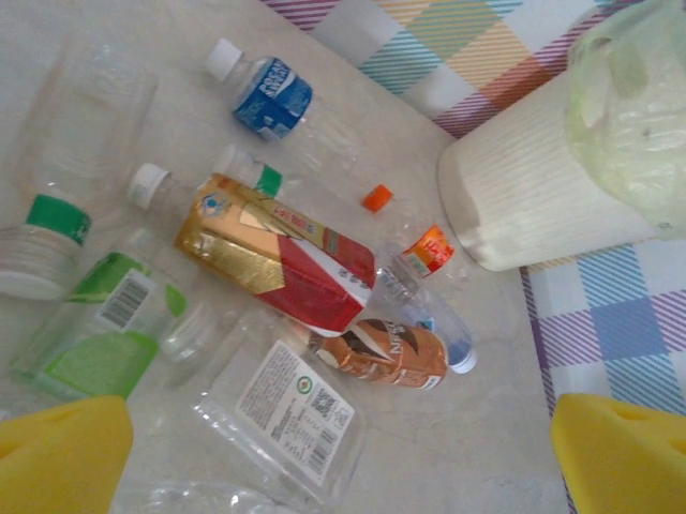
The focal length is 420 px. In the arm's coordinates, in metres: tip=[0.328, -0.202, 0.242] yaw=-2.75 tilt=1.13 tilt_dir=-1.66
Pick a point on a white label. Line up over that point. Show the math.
White label: at (295, 412)
Where the gripper would land: (66, 452)
Error right in the image ~ 0.119 m
Error up in the image ~ 0.027 m
Image right, in the arm's axes = (cos(yaw), sin(yaw)) = (cos(-2.75), sin(-2.75)) = (-0.924, -0.382)
Image up, in the arm's axes = (-sin(yaw), cos(yaw)) = (0.382, -0.924)
Move = error right * image right + error up * image up = 0.119 * (-0.924, -0.382) + 0.027 * (0.382, -0.924) = (-0.100, -0.070) m
Target = tip + move = (0.328, -0.202) + (-0.100, -0.070) = (0.228, -0.272) m
Length of the move = sqrt((-0.100)**2 + (-0.070)**2) = 0.122 m
Lined up to begin with (within 0.02 m)? 0.122 >= 0.02, so no
